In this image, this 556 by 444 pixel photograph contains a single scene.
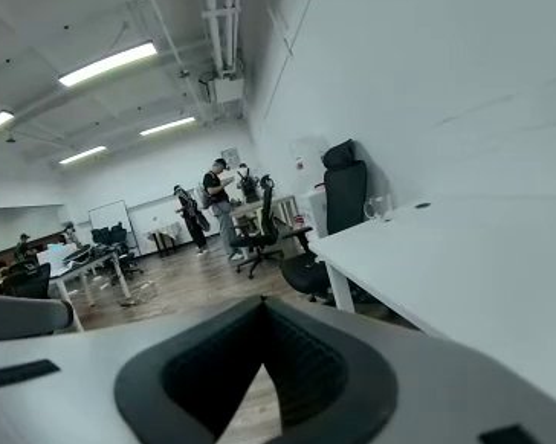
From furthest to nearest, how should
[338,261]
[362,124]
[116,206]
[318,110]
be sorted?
1. [116,206]
2. [318,110]
3. [362,124]
4. [338,261]

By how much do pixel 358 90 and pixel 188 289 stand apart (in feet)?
10.033

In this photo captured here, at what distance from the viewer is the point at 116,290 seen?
141.53 inches

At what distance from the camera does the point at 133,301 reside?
9.777 feet

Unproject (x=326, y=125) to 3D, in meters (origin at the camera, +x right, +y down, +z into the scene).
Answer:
(0.397, -0.772, 1.741)

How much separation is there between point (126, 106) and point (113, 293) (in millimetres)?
3735

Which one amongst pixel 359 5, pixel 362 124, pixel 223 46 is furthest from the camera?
pixel 223 46

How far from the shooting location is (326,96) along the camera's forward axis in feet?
5.097

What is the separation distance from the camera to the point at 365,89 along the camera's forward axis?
109.8 cm

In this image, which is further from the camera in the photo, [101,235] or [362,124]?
[101,235]

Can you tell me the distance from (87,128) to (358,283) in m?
6.194

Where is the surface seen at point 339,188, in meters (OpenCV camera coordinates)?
(0.434, -0.229, 1.572)

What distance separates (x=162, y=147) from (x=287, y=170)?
3.364m

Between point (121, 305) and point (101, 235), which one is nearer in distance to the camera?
point (121, 305)

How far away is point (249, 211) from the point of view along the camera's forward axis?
314.2cm

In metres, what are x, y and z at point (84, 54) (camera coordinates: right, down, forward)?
(-2.813, -2.324, 2.151)

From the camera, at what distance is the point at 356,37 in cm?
95.8

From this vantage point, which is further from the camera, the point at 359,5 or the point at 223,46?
the point at 223,46

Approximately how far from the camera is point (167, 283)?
3463mm

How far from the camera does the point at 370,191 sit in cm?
148.1

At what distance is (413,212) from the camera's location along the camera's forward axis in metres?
0.859

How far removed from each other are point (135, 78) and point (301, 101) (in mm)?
3278

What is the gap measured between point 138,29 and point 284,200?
3.412 m
